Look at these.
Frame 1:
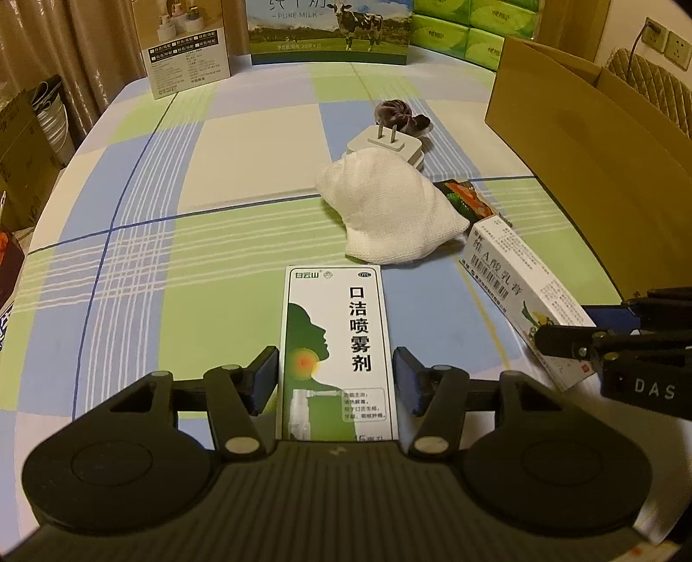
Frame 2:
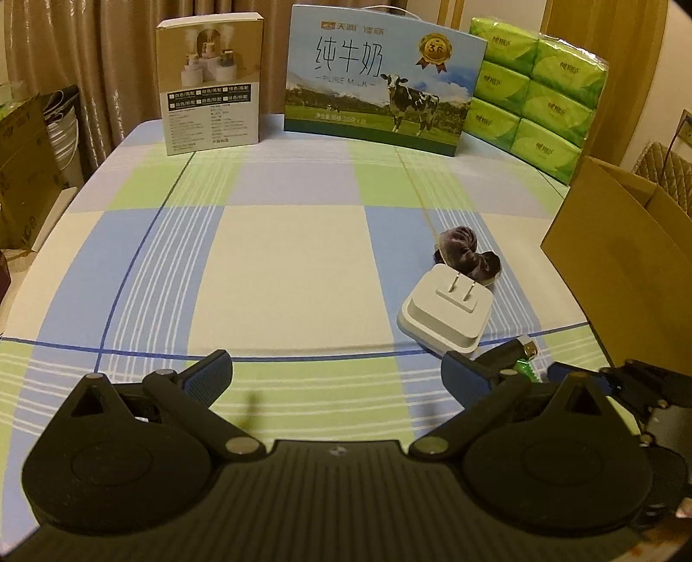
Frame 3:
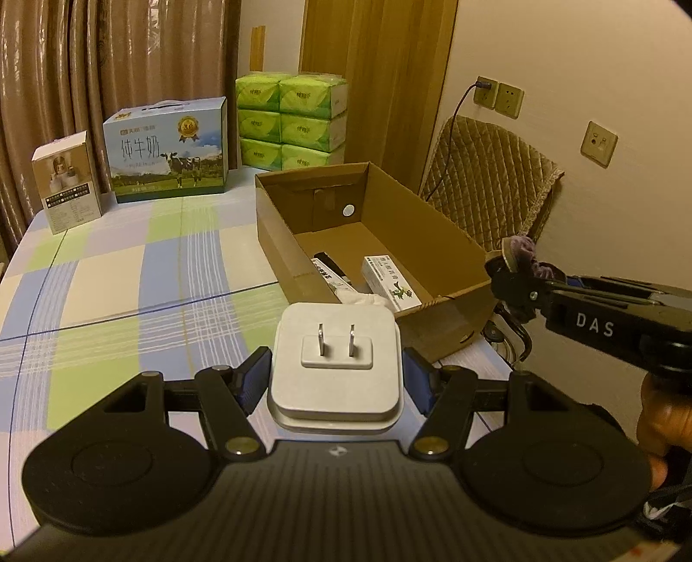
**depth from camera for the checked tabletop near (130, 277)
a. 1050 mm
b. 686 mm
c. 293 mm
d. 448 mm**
d

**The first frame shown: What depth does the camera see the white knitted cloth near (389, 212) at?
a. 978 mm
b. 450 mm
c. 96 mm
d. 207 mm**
d

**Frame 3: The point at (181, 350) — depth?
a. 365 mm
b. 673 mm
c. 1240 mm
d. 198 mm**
a

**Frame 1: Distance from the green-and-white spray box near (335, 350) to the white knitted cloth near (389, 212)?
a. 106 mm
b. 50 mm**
a

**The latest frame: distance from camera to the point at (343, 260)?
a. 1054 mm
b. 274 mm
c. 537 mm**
c

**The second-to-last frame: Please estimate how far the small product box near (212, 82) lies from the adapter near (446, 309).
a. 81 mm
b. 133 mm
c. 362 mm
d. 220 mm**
c

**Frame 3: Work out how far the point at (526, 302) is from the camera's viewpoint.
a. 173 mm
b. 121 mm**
a

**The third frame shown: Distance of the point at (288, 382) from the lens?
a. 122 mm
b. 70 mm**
a

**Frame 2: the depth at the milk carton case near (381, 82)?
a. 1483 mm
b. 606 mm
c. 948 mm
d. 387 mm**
d

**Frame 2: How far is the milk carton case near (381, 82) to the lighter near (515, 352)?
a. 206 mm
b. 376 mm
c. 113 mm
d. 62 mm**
b

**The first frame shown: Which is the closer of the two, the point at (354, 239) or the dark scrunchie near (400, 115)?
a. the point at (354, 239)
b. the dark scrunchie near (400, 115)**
a

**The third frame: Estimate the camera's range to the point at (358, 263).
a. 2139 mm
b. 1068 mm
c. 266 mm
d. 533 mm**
d

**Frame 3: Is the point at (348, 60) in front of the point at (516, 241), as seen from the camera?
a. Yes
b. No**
b

